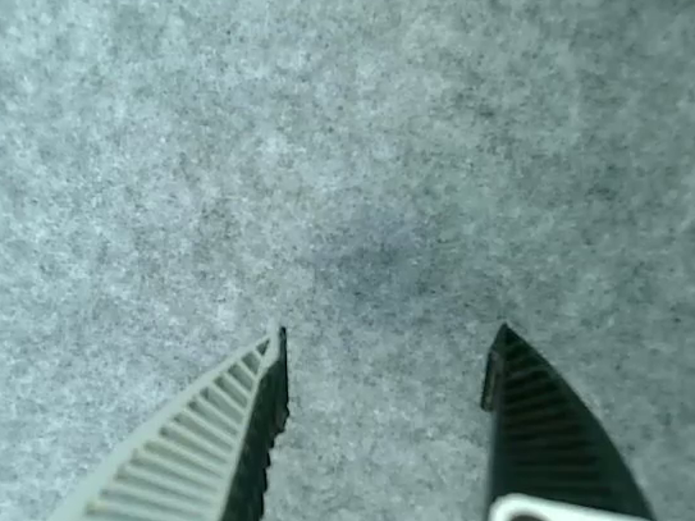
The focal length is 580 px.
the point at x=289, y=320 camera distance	146 millimetres
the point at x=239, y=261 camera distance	144 millimetres
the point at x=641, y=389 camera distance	145 millimetres
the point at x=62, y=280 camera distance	147 millimetres
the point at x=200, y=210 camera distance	142 millimetres
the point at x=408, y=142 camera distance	137 millimetres
